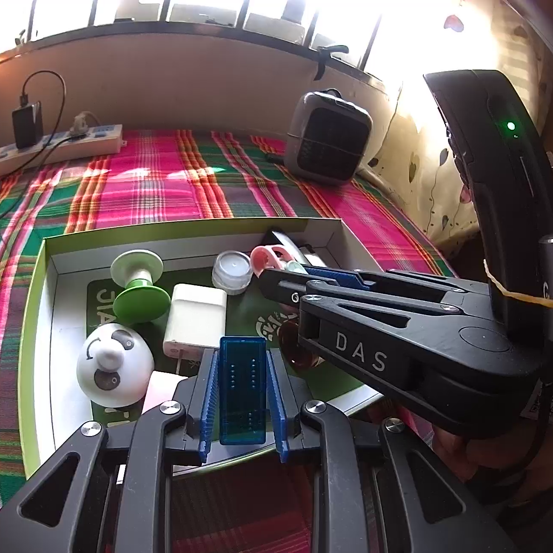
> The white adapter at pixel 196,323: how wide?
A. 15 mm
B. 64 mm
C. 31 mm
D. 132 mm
C
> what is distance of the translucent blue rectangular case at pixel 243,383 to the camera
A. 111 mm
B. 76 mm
A
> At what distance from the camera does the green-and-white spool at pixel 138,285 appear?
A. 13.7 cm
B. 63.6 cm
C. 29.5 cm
A
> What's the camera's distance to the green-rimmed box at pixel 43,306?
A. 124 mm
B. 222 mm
A
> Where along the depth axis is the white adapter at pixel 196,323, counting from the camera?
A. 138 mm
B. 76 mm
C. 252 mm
A
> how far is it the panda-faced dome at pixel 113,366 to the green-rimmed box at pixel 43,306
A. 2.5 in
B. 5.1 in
A
